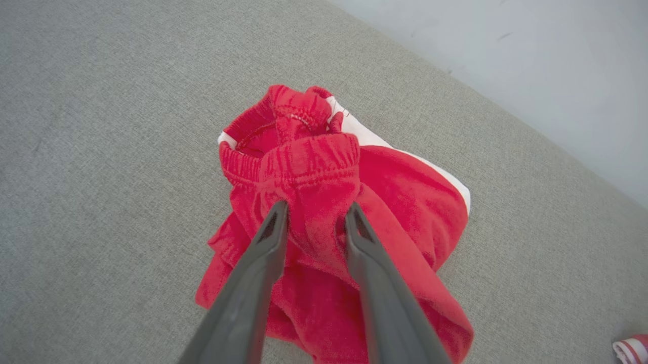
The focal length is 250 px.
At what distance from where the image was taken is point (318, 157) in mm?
103

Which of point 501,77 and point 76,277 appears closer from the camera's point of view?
point 76,277

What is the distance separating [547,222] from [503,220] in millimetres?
51

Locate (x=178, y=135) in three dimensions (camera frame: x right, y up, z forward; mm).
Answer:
(-107, 33, 183)

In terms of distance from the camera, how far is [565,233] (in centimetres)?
21.8

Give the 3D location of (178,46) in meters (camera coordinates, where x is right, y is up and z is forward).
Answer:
(-0.126, 0.117, 0.214)

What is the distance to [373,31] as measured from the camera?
296 millimetres

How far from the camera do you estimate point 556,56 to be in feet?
1.05

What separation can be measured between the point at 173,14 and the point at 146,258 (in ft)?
0.72

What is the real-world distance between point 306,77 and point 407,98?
0.330 feet

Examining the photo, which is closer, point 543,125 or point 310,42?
point 310,42

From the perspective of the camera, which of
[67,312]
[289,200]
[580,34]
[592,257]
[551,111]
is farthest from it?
[551,111]

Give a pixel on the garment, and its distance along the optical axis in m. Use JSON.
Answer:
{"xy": [395, 187], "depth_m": 0.160}

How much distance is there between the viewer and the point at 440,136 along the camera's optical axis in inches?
9.09

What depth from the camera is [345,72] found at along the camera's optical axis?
238mm

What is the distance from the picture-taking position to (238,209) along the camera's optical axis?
150mm

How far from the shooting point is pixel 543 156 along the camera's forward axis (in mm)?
259

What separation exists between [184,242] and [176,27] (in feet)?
0.64
